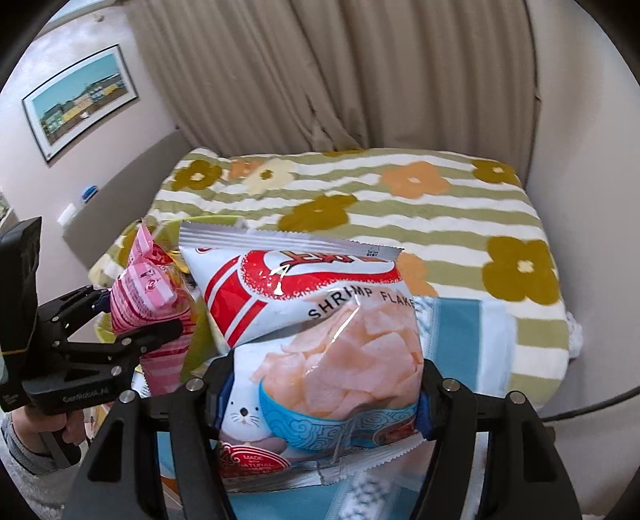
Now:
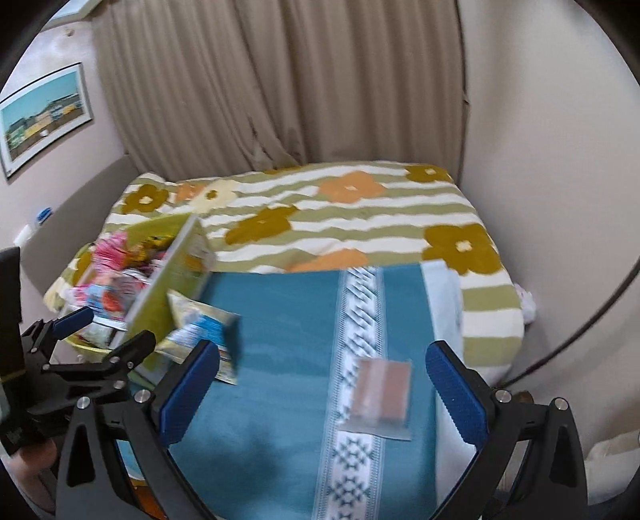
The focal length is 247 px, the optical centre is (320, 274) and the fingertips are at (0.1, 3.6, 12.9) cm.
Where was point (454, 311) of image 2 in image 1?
[505, 364]
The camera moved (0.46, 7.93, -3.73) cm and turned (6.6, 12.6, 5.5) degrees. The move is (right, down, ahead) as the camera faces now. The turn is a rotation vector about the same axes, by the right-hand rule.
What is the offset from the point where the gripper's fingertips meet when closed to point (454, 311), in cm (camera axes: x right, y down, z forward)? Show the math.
Match in image 1: (505, 364)
Lens distortion: too large to triangulate
Depth by eye ≈ 29.8 cm
Right of the camera ≈ 18.3 cm
Down from the camera ≈ 5.0 cm
Offset = (right, down, depth) - fingertips = (18.3, 5.0, 29.8) - (0.1, 3.6, 12.9) = (18.2, 1.4, 16.9) cm
If I closed now, would that point be between the fingertips? no
